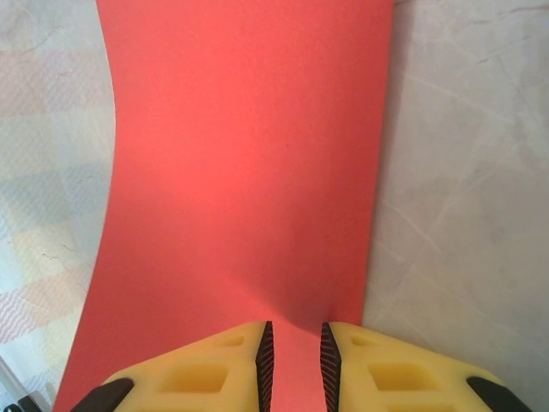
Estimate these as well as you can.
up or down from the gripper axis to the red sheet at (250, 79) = up
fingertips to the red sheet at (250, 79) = 6.5 cm
